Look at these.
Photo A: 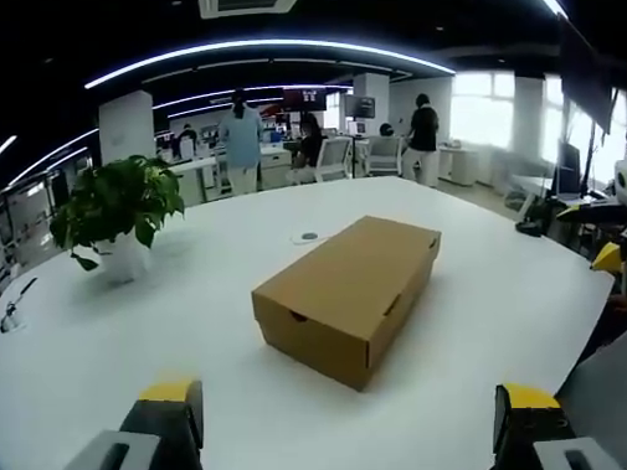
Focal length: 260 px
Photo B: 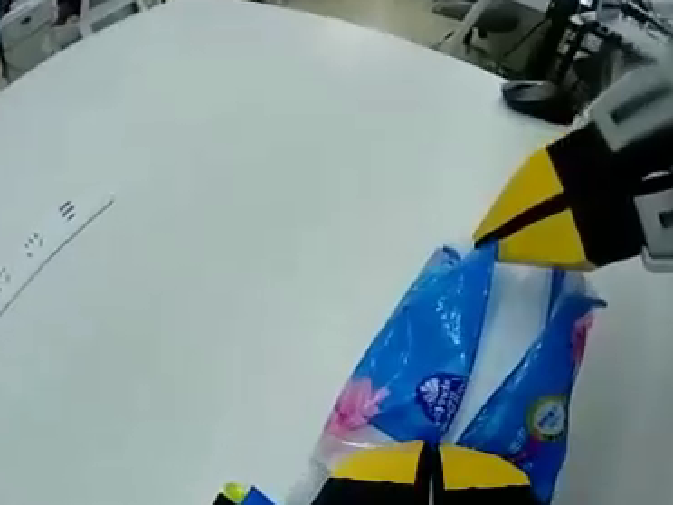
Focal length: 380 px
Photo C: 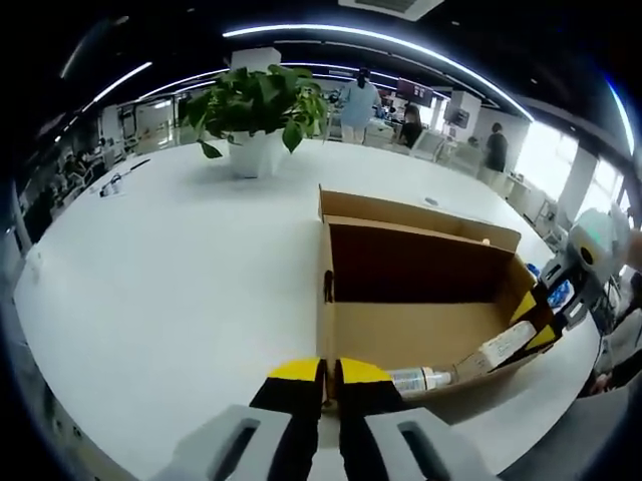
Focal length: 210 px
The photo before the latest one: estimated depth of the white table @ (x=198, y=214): 263 millimeters
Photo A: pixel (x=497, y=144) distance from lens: 3601 millimeters
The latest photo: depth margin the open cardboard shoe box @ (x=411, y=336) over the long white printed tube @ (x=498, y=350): 67 millimeters
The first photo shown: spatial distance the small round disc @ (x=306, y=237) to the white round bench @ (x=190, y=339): 388 millimeters
